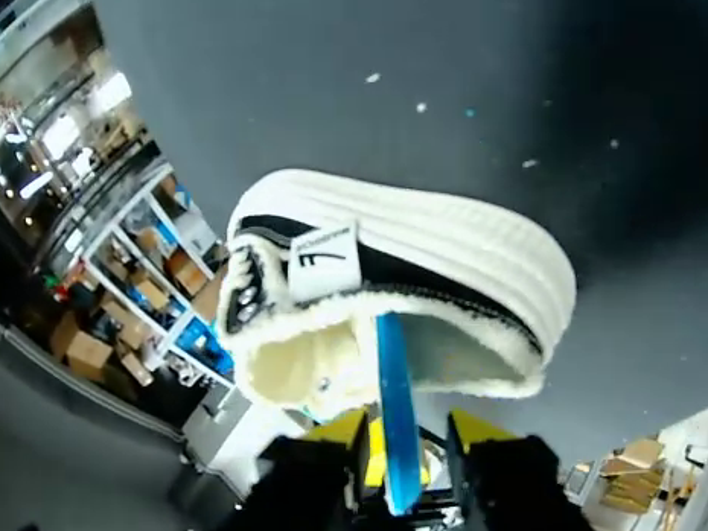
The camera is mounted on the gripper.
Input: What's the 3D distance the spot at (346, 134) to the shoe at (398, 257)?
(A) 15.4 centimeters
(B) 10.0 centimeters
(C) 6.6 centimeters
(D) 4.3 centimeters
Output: (C)
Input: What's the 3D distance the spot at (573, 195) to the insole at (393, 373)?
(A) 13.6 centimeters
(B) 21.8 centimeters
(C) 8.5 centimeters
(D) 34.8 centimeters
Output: (C)
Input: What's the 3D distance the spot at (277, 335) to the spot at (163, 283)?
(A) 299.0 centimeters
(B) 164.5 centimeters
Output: (A)
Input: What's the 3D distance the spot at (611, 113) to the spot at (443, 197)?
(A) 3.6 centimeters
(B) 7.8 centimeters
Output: (B)
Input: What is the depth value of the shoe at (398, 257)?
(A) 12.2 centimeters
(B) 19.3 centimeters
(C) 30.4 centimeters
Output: (A)
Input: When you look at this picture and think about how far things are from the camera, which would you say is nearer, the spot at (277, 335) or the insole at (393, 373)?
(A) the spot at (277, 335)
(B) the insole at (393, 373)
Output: (B)
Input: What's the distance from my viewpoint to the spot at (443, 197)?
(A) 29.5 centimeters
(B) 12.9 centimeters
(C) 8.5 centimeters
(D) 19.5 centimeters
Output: (B)
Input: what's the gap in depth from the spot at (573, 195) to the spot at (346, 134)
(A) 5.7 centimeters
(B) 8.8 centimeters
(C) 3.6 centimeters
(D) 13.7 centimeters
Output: (A)
